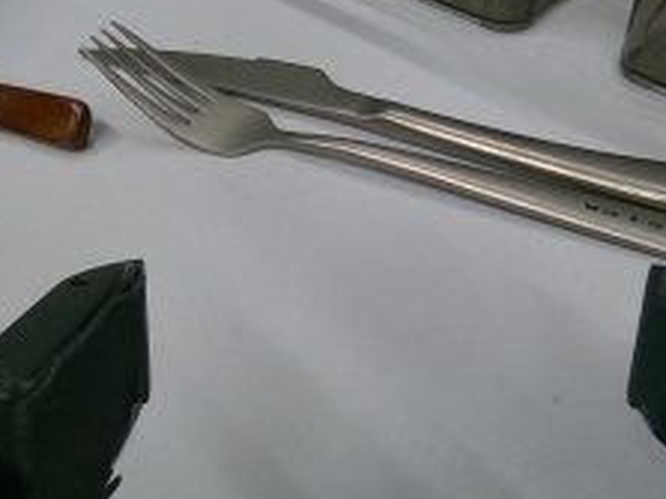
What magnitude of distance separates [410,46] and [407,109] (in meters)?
0.042

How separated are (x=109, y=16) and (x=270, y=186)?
0.130m

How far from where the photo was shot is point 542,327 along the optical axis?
148 millimetres

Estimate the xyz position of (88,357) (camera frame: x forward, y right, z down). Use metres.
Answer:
(0.073, -0.028, 0.012)

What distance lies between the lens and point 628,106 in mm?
194

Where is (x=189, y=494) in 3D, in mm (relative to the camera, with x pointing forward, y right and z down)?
(131, -29, 50)

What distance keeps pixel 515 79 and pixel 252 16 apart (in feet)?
0.345

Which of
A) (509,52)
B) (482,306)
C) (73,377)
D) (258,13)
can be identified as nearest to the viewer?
(73,377)

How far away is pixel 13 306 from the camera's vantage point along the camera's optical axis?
0.553 feet

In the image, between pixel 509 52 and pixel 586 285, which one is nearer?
pixel 586 285

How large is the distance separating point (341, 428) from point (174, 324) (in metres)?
0.050

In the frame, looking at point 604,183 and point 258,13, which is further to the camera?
point 258,13

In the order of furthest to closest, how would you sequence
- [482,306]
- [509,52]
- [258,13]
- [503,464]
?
[258,13], [509,52], [482,306], [503,464]

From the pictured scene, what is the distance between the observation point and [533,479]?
12.6 cm

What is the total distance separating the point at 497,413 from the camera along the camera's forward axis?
5.34 inches

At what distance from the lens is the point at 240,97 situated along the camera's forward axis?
216 mm

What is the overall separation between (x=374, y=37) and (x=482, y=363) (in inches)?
5.30

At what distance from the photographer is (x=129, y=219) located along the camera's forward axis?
0.185 meters

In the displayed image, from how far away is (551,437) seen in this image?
0.131 metres

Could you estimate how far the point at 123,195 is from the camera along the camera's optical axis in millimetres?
192

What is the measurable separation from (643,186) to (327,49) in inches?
4.59

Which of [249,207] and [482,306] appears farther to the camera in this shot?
[249,207]

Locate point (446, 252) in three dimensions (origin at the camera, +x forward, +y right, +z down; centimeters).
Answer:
(16.5, 2.9, 0.1)
